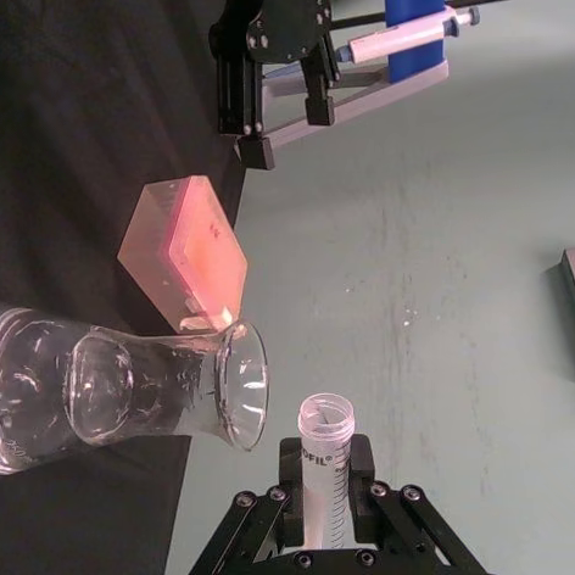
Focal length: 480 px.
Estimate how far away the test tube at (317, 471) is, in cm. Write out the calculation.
Physical span ≈ 1.4 cm
Opposite edges: (302, 471), (347, 471)
Span in the image = 347 − 302 = 45 px
Depth = focal length × physical span ÷ span in the image = 480 × 1.4 ÷ 45 = 14.9 cm
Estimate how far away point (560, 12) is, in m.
1.278
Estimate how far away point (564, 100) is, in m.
1.088
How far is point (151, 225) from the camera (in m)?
0.358
